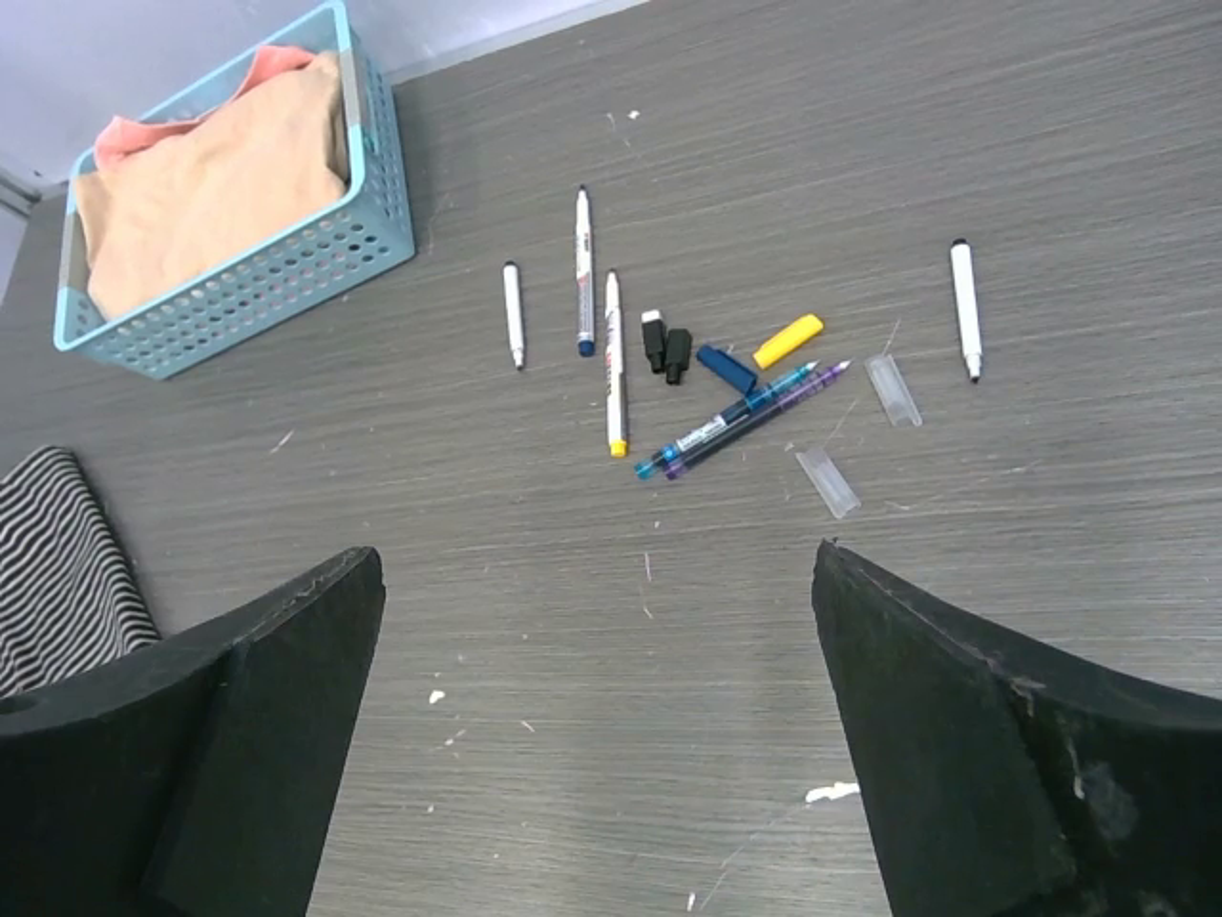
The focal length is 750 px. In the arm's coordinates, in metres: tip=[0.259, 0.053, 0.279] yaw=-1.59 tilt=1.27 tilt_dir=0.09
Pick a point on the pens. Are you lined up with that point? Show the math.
Pens: pixel (613, 356)
Spot straight below the gripper: (783, 680)
Error right in the image ~ -0.085 m
Error up in the image ~ 0.199 m
Image right, in the arm's axes = (cos(yaw), sin(yaw)) = (cos(-1.59), sin(-1.59)) = (-0.019, -1.000)
Image up, in the arm's axes = (-sin(yaw), cos(yaw)) = (1.000, -0.019)
Move = error right * image right + error up * image up = -0.085 * (-0.019, -1.000) + 0.199 * (1.000, -0.019) = (0.201, 0.081) m
Goal = tip + move = (0.259, 0.053) + (0.201, 0.081) = (0.460, 0.134) m
Distance to move = sqrt(0.201**2 + 0.081**2) = 0.217 m
Lined up (within 0.02 m)? 0.217 >= 0.02, so no
